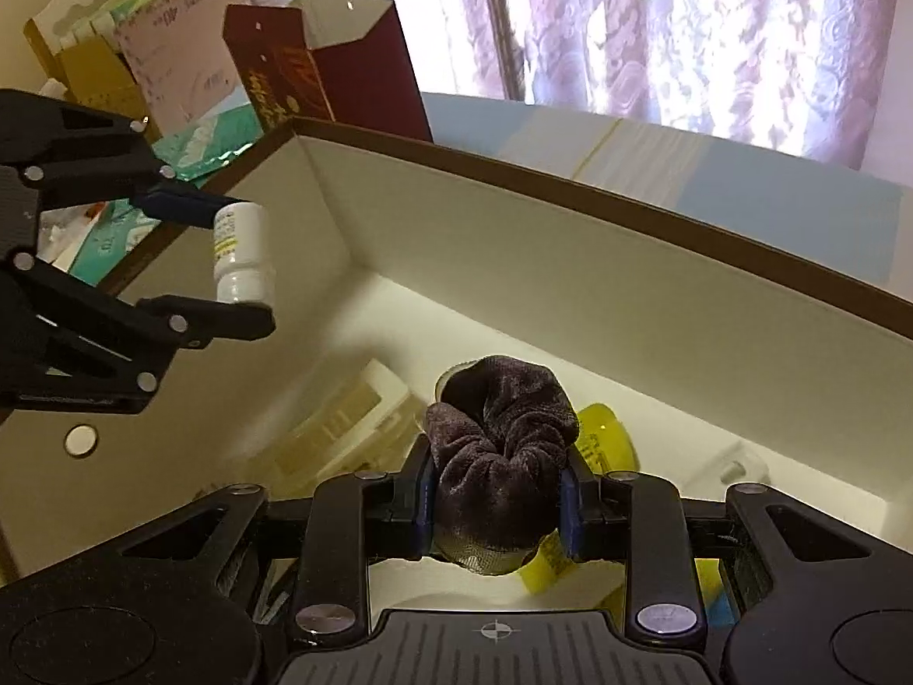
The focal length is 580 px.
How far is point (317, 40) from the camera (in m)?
0.272
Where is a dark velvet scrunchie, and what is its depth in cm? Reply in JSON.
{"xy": [500, 435], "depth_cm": 11.5}
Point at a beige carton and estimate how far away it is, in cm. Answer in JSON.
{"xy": [340, 435], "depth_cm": 25.5}
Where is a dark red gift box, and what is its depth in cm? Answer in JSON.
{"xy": [334, 77], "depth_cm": 28.7}
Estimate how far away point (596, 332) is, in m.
0.259
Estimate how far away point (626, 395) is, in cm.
27.0
